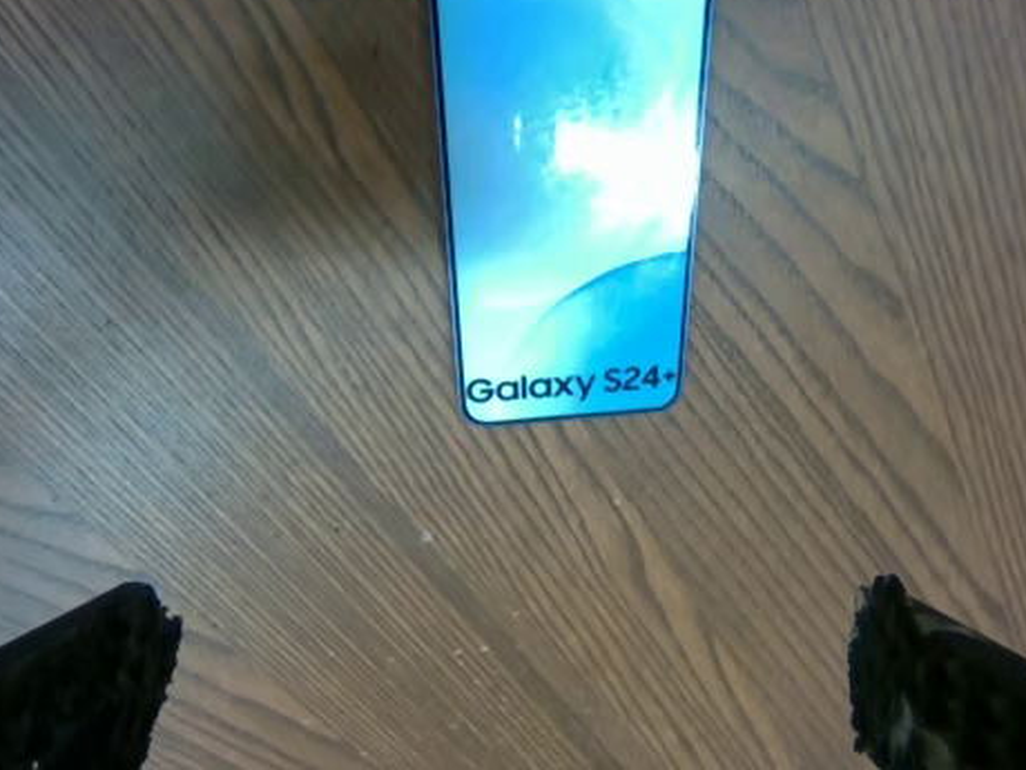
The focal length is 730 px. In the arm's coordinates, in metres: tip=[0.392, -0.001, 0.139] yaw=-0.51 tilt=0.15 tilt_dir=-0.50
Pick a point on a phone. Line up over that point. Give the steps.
Phone: at (572, 43)
Where the gripper would land: (449, 281)
Error right in the picture ≈ 0.034 m
Error up in the picture ≈ 0.066 m
Picture right, in the arm's axes = (cos(yaw), sin(yaw)) = (cos(-0.51), sin(-0.51)) = (0.873, -0.488)
Picture up, in the arm's axes = (-sin(yaw), cos(yaw)) = (0.488, 0.873)
Move = error right × picture right + error up × picture up = 0.034 × (0.873, -0.488) + 0.066 × (0.488, 0.873) = (0.062, 0.041) m
New position = tip + move = (0.392, -0.001) + (0.062, 0.041) = (0.454, 0.040) m
Distance to move = √(0.062² + 0.041²) = 0.074 m
Already lined up (within 0.02 m)? 0.074 ≥ 0.02, so no
